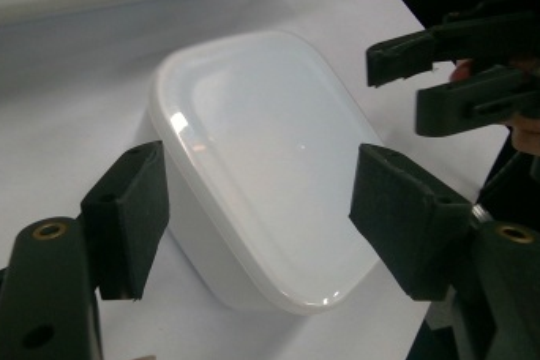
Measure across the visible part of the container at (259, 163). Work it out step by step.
Physical size: about 12.9 cm
Edge pixels: (250, 34), (295, 313)
Size in the image = sqrt((295 - 250)^2 + (313 - 34)^2) = 283 px
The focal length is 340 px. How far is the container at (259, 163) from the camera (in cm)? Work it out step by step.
Depth = focal length * physical size / size in the image = 340 * 12.9 / 283 = 15.5 cm
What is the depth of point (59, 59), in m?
0.19
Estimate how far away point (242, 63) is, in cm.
16.0
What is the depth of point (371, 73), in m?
0.21
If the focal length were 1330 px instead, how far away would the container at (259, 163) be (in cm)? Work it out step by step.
Depth = focal length * physical size / size in the image = 1330 * 12.9 / 283 = 60.6 cm
